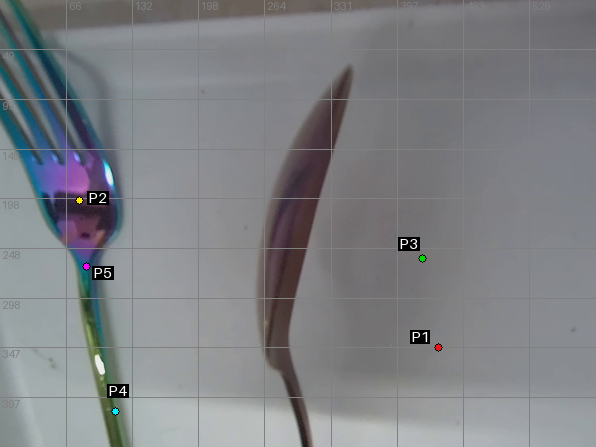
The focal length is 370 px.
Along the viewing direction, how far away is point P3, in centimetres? About 9.3 cm.
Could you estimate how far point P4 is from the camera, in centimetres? About 11.7 cm.
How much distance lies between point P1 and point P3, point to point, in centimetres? About 2.5 cm.
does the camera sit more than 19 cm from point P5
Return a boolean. False
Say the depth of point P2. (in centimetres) About 10.0 cm.
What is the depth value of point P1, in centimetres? About 9.8 cm.
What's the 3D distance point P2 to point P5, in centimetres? About 1.7 cm.
